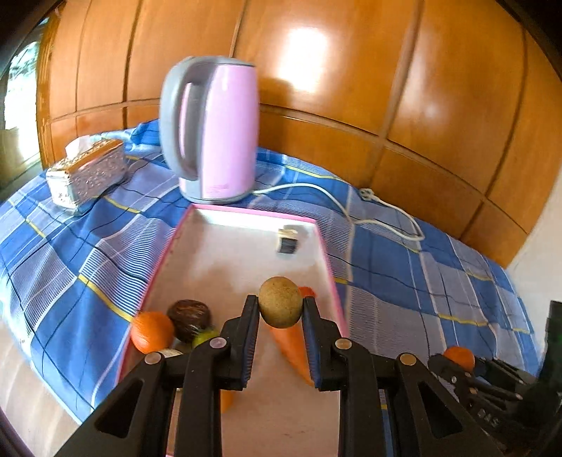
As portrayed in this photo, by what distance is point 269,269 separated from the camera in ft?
0.872

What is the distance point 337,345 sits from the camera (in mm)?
73

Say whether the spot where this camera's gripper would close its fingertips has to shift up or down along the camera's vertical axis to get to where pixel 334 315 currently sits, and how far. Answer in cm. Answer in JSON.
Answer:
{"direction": "down", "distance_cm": 3.8}

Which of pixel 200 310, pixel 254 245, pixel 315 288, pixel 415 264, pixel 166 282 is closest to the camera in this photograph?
pixel 200 310

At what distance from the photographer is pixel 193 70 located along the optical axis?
0.600 feet

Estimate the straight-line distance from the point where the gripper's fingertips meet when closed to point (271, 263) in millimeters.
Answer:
144

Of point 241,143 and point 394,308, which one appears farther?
point 241,143

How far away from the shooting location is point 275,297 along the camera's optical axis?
108 mm

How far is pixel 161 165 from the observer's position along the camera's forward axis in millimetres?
431

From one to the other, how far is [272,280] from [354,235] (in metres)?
0.271

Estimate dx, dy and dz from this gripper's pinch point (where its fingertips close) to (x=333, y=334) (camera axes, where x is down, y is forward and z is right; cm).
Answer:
(0.3, -4.8, 2.3)

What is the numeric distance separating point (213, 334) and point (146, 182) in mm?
370

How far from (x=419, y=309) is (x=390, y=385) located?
0.278 meters

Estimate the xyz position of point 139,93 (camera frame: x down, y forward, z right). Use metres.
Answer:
(-0.459, 0.431, -0.423)

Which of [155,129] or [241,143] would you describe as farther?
[155,129]

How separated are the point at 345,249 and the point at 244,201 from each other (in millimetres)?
189

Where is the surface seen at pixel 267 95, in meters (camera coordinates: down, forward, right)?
(-0.346, 0.416, -0.027)

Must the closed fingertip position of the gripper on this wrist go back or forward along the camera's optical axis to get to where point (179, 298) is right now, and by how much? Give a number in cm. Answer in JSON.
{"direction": "forward", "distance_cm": 7.7}

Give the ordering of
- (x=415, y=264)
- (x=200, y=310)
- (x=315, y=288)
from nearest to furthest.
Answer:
(x=200, y=310)
(x=315, y=288)
(x=415, y=264)

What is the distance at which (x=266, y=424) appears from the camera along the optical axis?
131 millimetres

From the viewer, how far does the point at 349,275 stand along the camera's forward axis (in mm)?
290

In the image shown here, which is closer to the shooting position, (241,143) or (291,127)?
(241,143)

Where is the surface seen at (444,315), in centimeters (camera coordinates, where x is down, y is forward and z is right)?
(11.7, 26.7, 27.6)

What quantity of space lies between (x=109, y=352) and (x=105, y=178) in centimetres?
34.9

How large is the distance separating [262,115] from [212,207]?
299 millimetres

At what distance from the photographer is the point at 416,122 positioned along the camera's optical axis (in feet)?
1.212

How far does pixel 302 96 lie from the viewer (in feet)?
1.325
